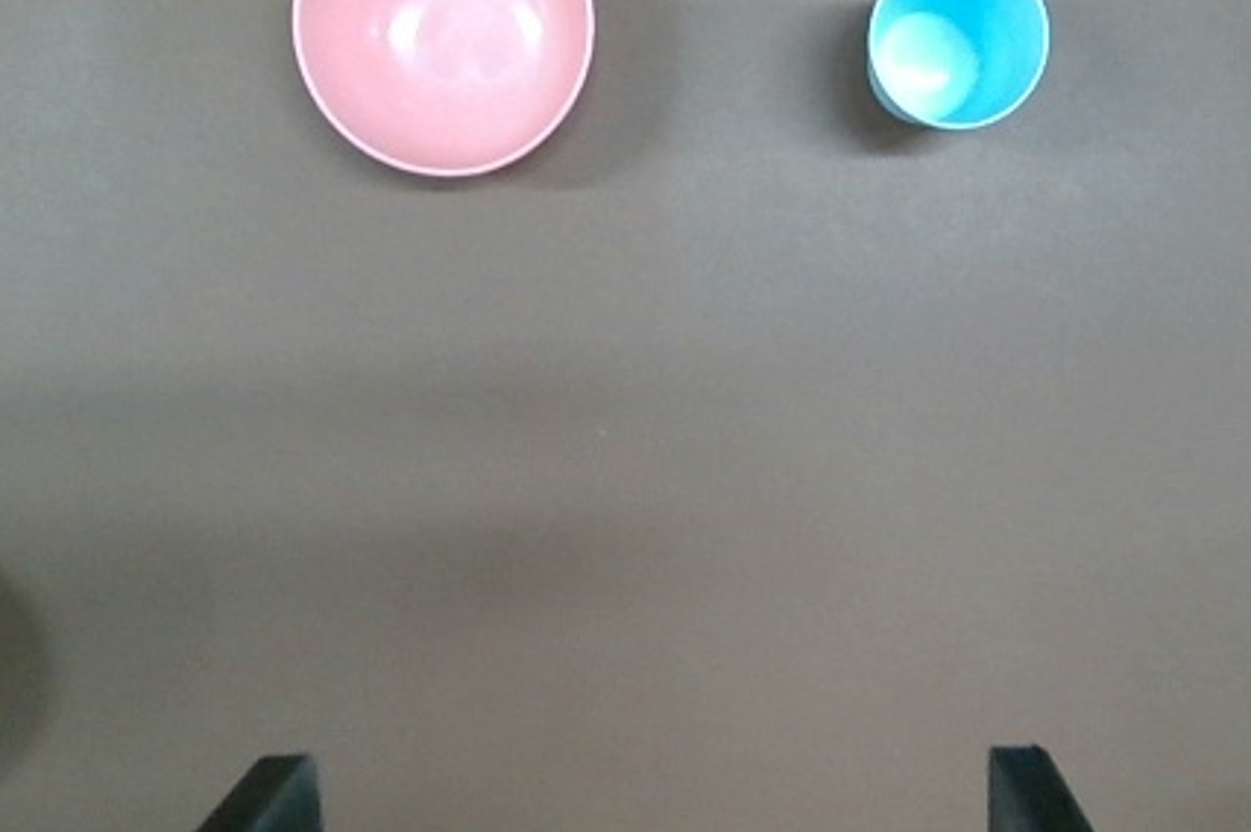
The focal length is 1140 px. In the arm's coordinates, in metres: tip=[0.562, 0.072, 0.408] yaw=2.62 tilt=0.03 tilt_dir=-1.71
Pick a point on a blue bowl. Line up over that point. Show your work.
Blue bowl: pixel (956, 21)
Going straight down, the gripper lands at: (715, 399)
Offset right in the image ≈ 0.119 m
Offset up in the image ≈ 0.182 m
Image right, in the arm's axes = (cos(yaw), sin(yaw)) = (cos(2.62), sin(2.62)) = (-0.867, 0.498)
Image up, in the arm's axes = (-sin(yaw), cos(yaw)) = (-0.498, -0.867)
Move = offset right × image right + offset up × image up = 0.119 × (-0.867, 0.498) + 0.182 × (-0.498, -0.867) = (-0.194, -0.099) m
Goal = tip + move = (0.562, 0.072) + (-0.194, -0.099) = (0.368, -0.027) m
Length of the move = √((-0.194)² + (-0.099)²) = 0.218 m
Lined up before moving (within 0.02 m)? 0.218 ≥ 0.02, so no
